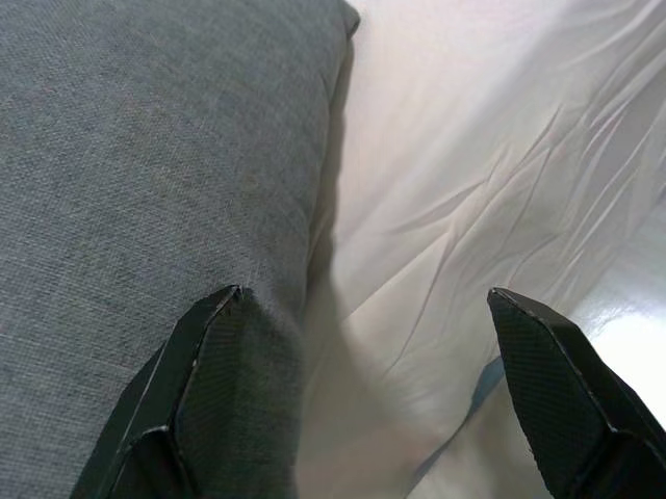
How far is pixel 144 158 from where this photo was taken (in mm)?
113

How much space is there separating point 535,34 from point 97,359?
231mm

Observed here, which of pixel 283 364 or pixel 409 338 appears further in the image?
pixel 409 338

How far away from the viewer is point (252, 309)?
11.6cm

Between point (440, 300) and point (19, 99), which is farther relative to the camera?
point (440, 300)

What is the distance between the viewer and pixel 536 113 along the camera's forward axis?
0.224m

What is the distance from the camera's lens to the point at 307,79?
193mm

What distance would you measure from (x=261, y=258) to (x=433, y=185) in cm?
12.7

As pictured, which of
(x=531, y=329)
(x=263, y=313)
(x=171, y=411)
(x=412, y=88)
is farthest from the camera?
(x=412, y=88)

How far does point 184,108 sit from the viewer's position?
0.137 m

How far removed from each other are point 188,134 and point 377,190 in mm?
115

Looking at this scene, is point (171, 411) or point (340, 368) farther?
point (340, 368)

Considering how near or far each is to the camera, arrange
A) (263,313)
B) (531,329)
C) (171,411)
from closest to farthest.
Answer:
(171,411), (531,329), (263,313)

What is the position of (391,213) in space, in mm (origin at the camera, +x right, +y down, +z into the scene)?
(31, -18, 227)

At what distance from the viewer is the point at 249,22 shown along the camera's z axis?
0.171m

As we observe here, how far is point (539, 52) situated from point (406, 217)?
10.5 cm

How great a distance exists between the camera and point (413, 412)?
0.977 feet

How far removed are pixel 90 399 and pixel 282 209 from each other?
0.266 feet

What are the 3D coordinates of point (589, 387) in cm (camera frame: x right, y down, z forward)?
(4.3, 2.4, 7.2)

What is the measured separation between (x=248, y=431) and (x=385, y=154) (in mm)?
158

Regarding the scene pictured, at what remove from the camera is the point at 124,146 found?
12.0 cm

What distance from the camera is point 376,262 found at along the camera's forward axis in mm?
232

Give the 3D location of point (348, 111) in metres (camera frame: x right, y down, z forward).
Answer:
(0.008, -0.075, 0.237)
